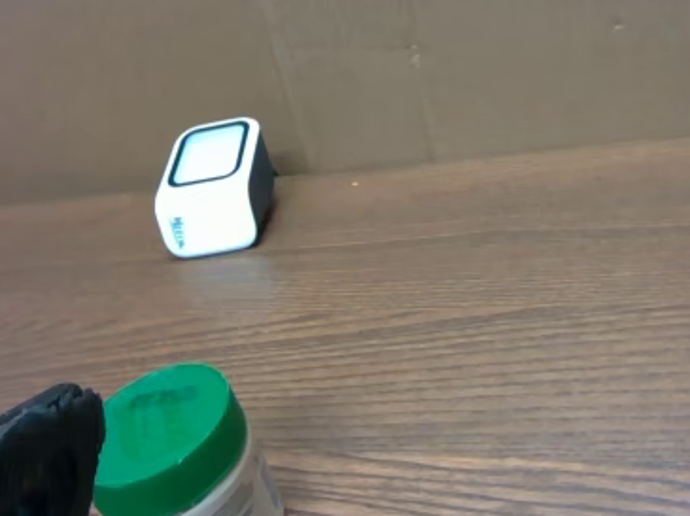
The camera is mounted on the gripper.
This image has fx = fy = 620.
1. need the TCP aimed at the jar, camera frame up or down?
down
2. In which direction and by how much should the end effector translate sideways to align with the jar? No need to be exact.
9 centimetres left
3. At what distance from the camera does the jar appear? No need to be exact.
23 centimetres
